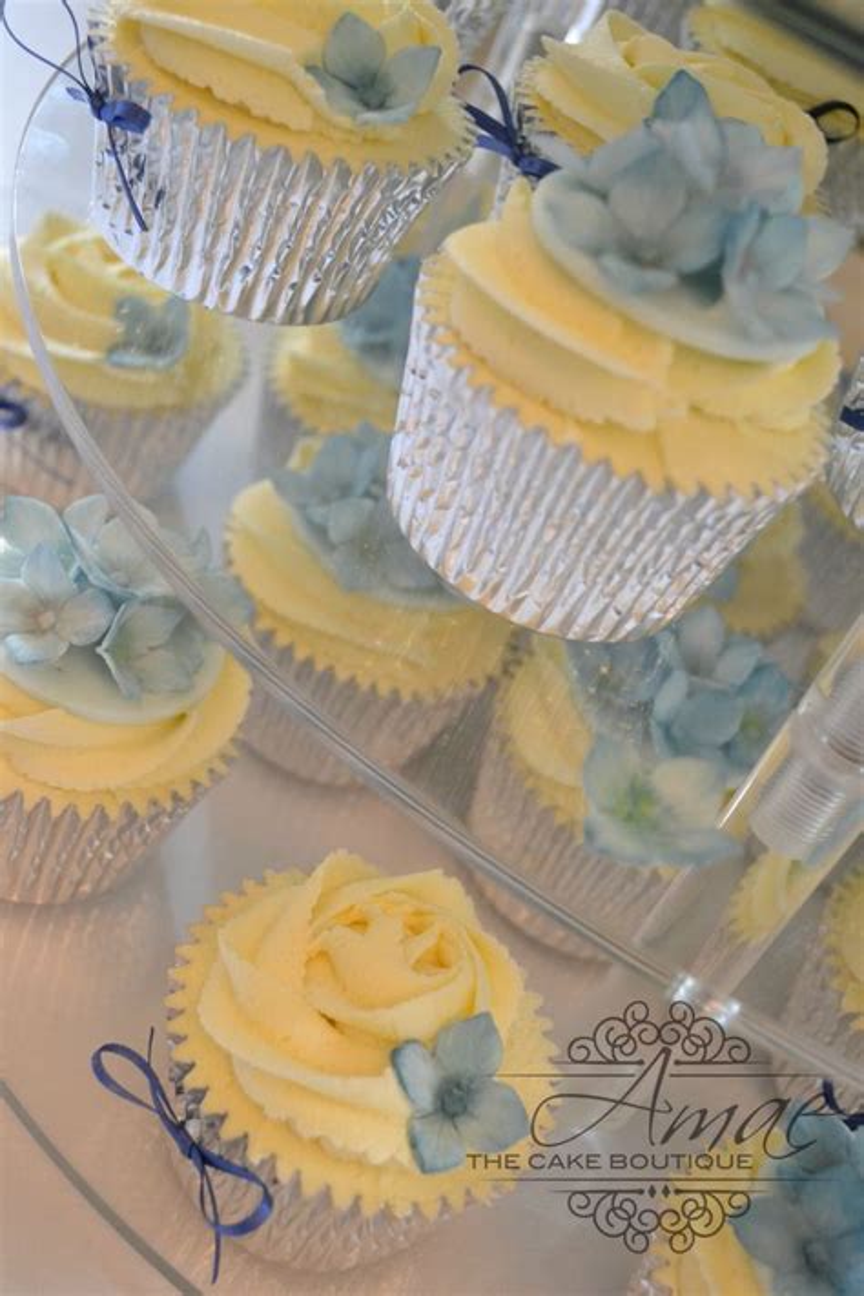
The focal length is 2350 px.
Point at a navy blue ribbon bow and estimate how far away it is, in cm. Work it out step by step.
Location: (186, 1145)
Opposite edges: (110, 1045), (250, 1231)
Span in pixels = sqrt((250 - 110)**2 + (1231 - 1045)**2) = 233 px
True span ~ 4.3 cm
Distance from the camera = focal length * true span / span in pixels = 2350 * 4.3 / 233 = 43.4 cm
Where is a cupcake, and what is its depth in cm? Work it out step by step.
Location: (618, 378)
Opposite edges: (493, 607), (750, 126)
Span in pixels = sqrt((750 - 493)**2 + (607 - 126)**2) = 545 px
True span ~ 8.7 cm
Distance from the camera = focal length * true span / span in pixels = 2350 * 8.7 / 545 = 37.5 cm
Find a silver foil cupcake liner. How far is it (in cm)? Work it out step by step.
Location: (549, 514)
Opposite edges: (396, 438), (702, 591)
Span in pixels = sqrt((702 - 396)**2 + (591 - 438)**2) = 342 px
True span ~ 5.9 cm
Distance from the camera = focal length * true span / span in pixels = 2350 * 5.9 / 342 = 40.5 cm
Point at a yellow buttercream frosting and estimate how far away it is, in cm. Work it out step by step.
Location: (620, 370)
Opposite edges: (427, 276), (817, 465)
Span in pixels = sqrt((817 - 427)**2 + (465 - 276)**2) = 433 px
True span ~ 6.9 cm
Distance from the camera = focal length * true span / span in pixels = 2350 * 6.9 / 433 = 37.4 cm
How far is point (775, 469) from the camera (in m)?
0.381
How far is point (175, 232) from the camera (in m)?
0.476
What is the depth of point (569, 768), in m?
0.428
